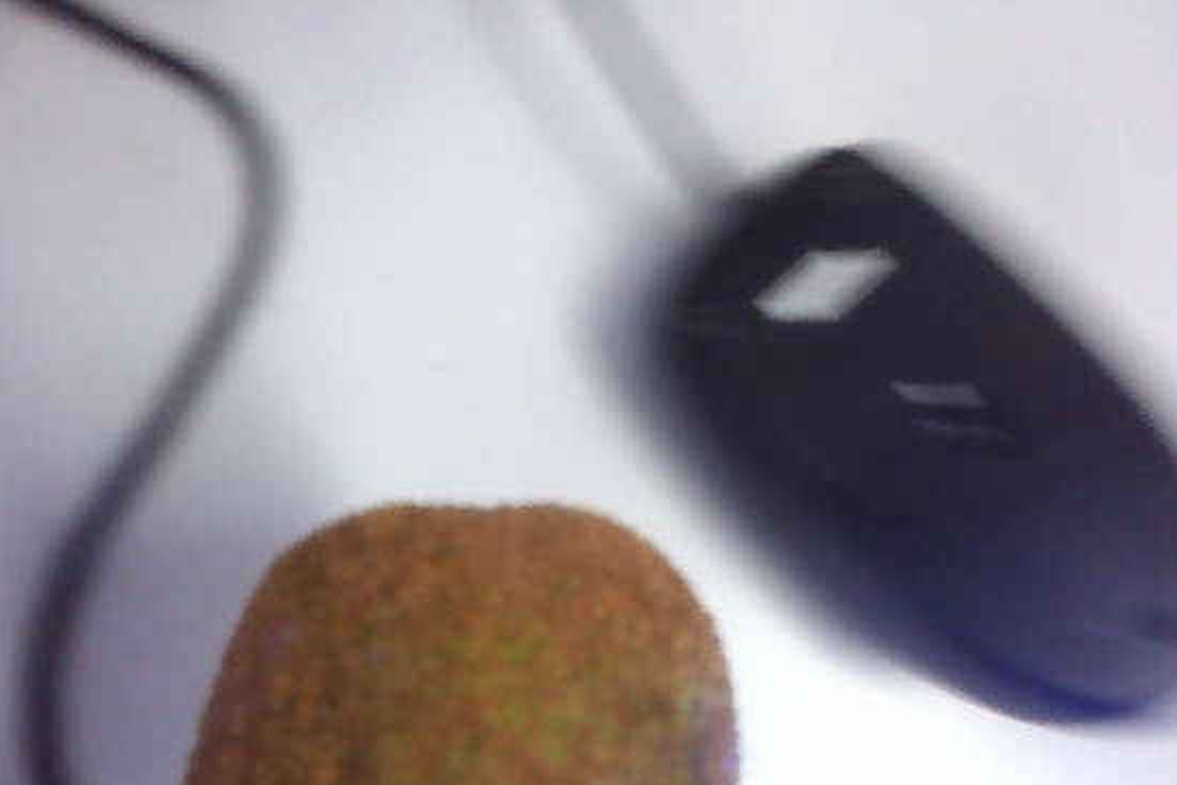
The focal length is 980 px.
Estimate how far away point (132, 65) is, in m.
0.17
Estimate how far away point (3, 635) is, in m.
0.16
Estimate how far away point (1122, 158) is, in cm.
19.8
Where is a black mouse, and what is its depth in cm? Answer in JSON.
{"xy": [869, 372], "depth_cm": 15.3}
